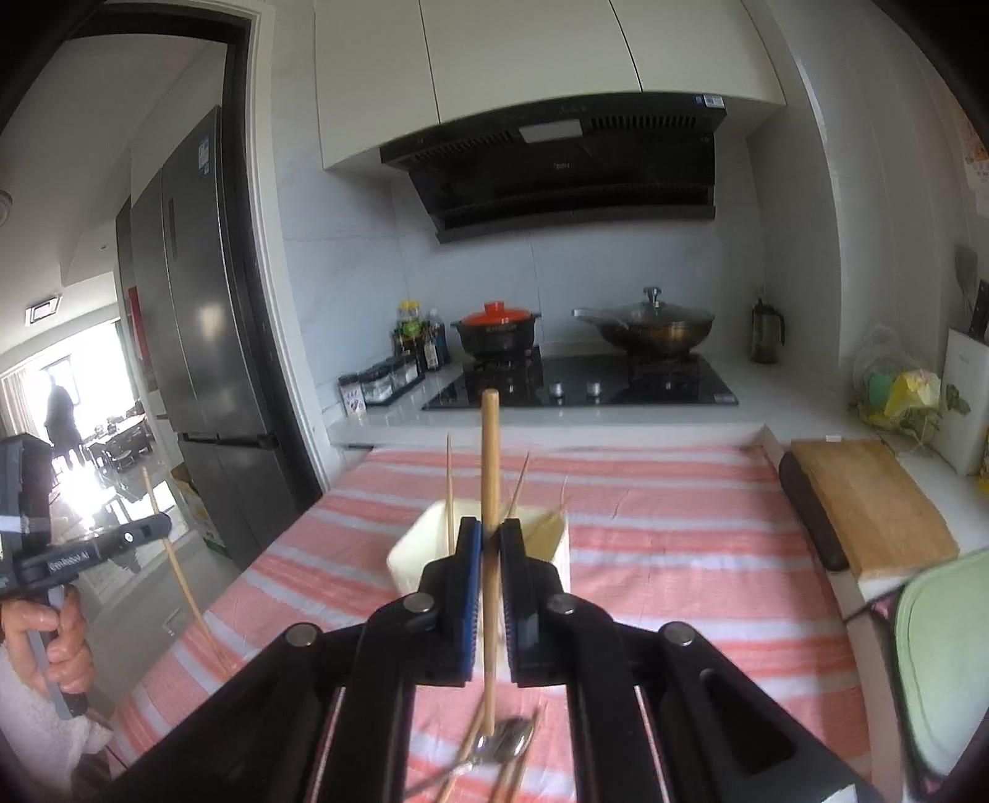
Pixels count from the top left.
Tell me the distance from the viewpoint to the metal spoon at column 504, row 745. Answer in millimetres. The metal spoon at column 504, row 745 sits about 249 millimetres away.
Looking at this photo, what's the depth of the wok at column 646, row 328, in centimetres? Roughly 77.1 centimetres.
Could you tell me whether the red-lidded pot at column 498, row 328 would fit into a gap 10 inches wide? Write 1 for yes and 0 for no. 1
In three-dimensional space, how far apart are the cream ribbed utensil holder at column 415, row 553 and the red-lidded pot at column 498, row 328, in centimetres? Roughly 69.4 centimetres in a straight line.
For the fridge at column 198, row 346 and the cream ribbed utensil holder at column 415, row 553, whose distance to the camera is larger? The fridge is farther.
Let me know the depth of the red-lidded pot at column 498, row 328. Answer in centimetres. Roughly 95.1 centimetres.
